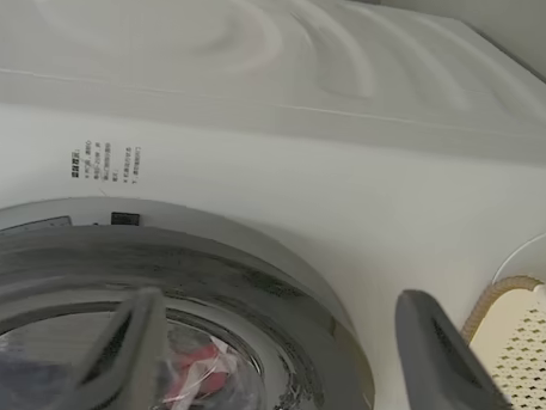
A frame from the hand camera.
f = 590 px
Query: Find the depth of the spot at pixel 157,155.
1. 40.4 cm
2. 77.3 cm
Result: 1
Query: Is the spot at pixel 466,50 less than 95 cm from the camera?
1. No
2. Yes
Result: 2
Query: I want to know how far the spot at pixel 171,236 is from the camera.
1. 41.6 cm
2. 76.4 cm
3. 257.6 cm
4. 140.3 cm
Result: 1
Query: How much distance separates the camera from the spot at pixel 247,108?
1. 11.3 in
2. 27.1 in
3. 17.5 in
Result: 3
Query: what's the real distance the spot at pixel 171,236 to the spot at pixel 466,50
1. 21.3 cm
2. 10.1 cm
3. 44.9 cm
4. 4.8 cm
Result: 3
